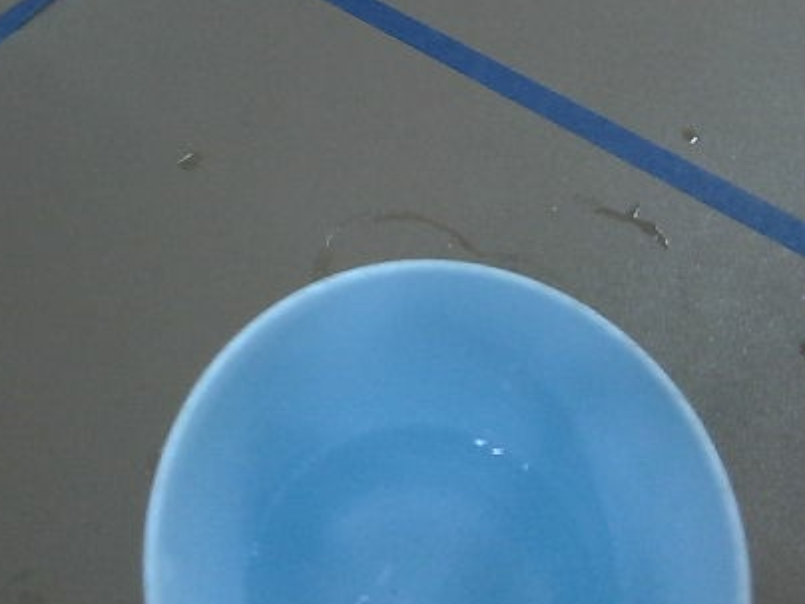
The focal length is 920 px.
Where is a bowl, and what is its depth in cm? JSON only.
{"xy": [429, 455], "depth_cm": 18.1}
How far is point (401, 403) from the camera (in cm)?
17.1
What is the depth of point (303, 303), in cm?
14.0
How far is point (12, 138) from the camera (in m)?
0.27
